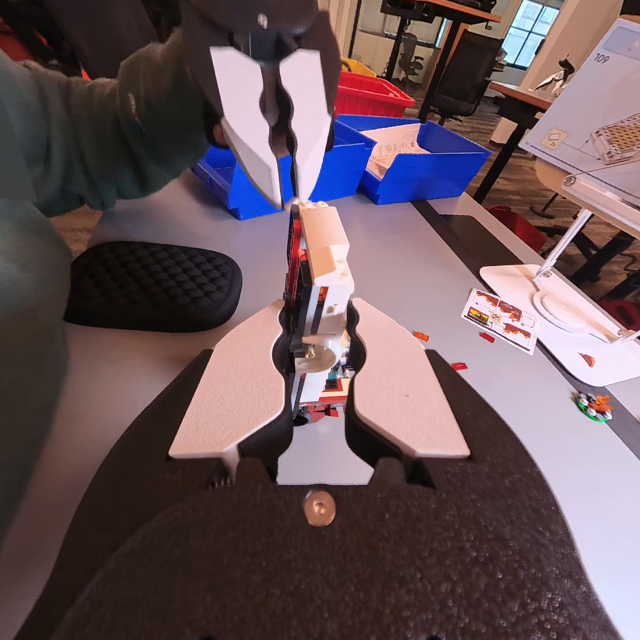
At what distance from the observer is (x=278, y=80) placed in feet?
0.522

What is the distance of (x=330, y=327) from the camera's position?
120mm

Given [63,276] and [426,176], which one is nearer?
[63,276]

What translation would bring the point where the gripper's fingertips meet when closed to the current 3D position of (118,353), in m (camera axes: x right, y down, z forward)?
(-0.192, 0.040, 0.113)

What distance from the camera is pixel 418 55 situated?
4883mm

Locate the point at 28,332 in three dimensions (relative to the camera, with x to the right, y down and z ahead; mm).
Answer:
(-229, 10, 211)

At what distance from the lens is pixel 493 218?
1.997ft

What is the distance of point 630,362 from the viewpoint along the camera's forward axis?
1.199ft

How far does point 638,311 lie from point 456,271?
4.933ft

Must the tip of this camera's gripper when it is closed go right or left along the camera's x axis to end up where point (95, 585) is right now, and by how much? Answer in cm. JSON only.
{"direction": "left", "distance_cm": 3.4}

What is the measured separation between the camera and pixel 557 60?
3.515m

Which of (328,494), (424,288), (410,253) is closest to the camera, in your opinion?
(328,494)

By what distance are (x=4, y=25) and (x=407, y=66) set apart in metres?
5.357

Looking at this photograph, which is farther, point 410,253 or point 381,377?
point 410,253

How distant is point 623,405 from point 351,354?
0.417m

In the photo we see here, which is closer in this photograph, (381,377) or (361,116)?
(381,377)

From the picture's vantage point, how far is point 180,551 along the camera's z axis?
4.4 cm

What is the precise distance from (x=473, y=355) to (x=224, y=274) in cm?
32.0

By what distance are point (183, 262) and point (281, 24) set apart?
0.792 feet

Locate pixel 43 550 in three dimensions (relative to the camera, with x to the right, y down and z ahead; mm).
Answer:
(-171, 143, 167)

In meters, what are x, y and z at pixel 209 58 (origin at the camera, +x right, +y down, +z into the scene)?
(-0.062, -0.147, 0.152)

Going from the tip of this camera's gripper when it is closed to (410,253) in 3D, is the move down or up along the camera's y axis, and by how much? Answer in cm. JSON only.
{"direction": "up", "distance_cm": 10.5}

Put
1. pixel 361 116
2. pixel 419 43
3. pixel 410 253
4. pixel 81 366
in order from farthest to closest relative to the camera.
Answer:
pixel 419 43 > pixel 361 116 > pixel 410 253 > pixel 81 366

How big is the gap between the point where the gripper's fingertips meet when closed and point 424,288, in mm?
305

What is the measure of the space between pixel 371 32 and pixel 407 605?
660.8cm

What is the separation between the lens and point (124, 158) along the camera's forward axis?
0.974 ft

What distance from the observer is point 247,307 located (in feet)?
1.055
